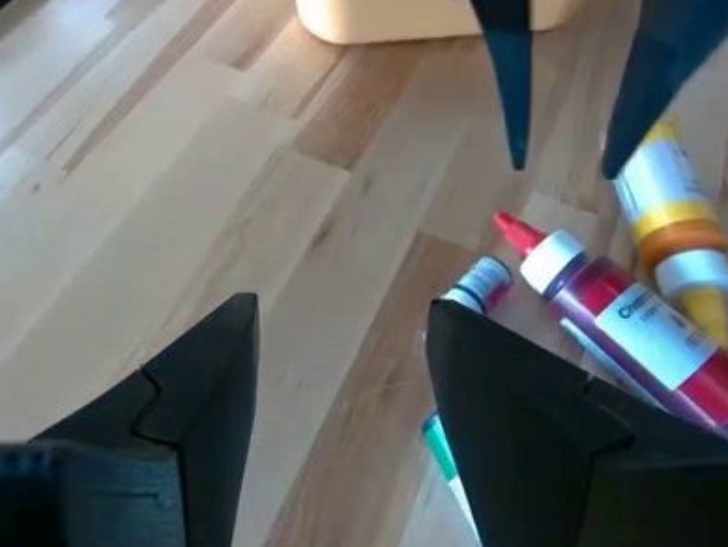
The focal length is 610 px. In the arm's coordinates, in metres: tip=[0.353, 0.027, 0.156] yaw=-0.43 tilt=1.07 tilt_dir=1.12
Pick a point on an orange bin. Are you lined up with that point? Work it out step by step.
Orange bin: at (364, 2)
Spot straight below the gripper: (319, 540)
Error right in the image ≈ 0.031 m
Error up in the image ≈ 0.271 m
Image right, in the arm's axes = (cos(yaw), sin(yaw)) = (cos(-0.43), sin(-0.43)) = (0.909, -0.417)
Image up, in the arm's axes = (-sin(yaw), cos(yaw)) = (0.417, 0.909)
Move = error right × image right + error up × image up = 0.031 × (0.909, -0.417) + 0.271 × (0.417, 0.909) = (0.141, 0.233) m
Goal = tip + move = (0.353, 0.027) + (0.141, 0.233) = (0.494, 0.260) m
Distance to move = √(0.141² + 0.233²) = 0.272 m
Lined up (within 0.02 m)? 0.272 ≥ 0.02, so no
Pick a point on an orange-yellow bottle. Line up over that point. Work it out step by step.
Orange-yellow bottle: at (659, 192)
Spot straight below the gripper: (319, 540)
Error right in the image ≈ 0.155 m
Error up in the image ≈ 0.132 m
Image right, in the arm's axes = (cos(yaw), sin(yaw)) = (cos(-0.43), sin(-0.43)) = (0.909, -0.417)
Image up, in the arm's axes = (-sin(yaw), cos(yaw)) = (0.417, 0.909)
Move = error right × image right + error up × image up = 0.155 × (0.909, -0.417) + 0.132 × (0.417, 0.909) = (0.196, 0.055) m
Goal = tip + move = (0.353, 0.027) + (0.196, 0.055) = (0.549, 0.082) m
Distance to move = √(0.196² + 0.055²) = 0.204 m
Lined up to begin with (within 0.02 m)? 0.204 ≥ 0.02, so no
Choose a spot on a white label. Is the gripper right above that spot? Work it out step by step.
White label: at (655, 336)
Spot straight below the gripper: (319, 540)
Error right in the image ≈ 0.127 m
Error up in the image ≈ 0.059 m
Image right, in the arm's axes = (cos(yaw), sin(yaw)) = (cos(-0.43), sin(-0.43)) = (0.909, -0.417)
Image up, in the arm's axes = (-sin(yaw), cos(yaw)) = (0.417, 0.909)
Move = error right × image right + error up × image up = 0.127 × (0.909, -0.417) + 0.059 × (0.417, 0.909) = (0.140, 0.001) m
Goal = tip + move = (0.353, 0.027) + (0.140, 0.001) = (0.493, 0.028) m
Distance to move = √(0.140² + 0.001²) = 0.140 m
Lined up (within 0.02 m)? 0.140 ≥ 0.02, so no
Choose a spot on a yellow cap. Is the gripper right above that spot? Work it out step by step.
Yellow cap: at (704, 310)
Spot straight below the gripper: (319, 540)
Error right in the image ≈ 0.159 m
Error up in the image ≈ 0.078 m
Image right, in the arm's axes = (cos(yaw), sin(yaw)) = (cos(-0.43), sin(-0.43)) = (0.909, -0.417)
Image up, in the arm's axes = (-sin(yaw), cos(yaw)) = (0.417, 0.909)
Move = error right × image right + error up × image up = 0.159 × (0.909, -0.417) + 0.078 × (0.417, 0.909) = (0.177, 0.005) m
Goal = tip + move = (0.353, 0.027) + (0.177, 0.005) = (0.530, 0.032) m
Distance to move = √(0.177² + 0.005²) = 0.177 m
Lined up (within 0.02 m)? 0.177 ≥ 0.02, so no
